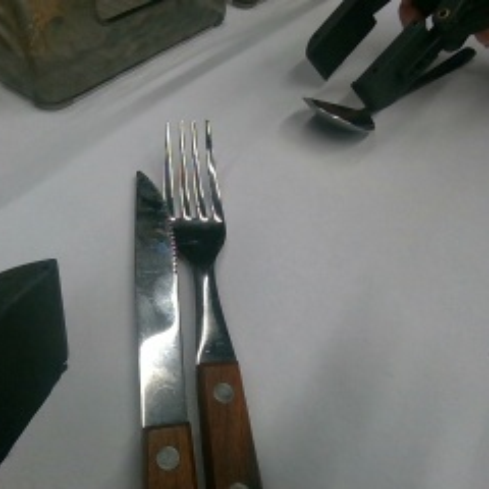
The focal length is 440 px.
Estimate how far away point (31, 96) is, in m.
0.211
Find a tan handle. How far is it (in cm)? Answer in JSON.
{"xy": [231, 465], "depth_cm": 11.7}
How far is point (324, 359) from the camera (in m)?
0.151
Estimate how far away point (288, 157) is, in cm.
21.7
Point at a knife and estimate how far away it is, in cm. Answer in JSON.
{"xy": [168, 441], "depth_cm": 11.8}
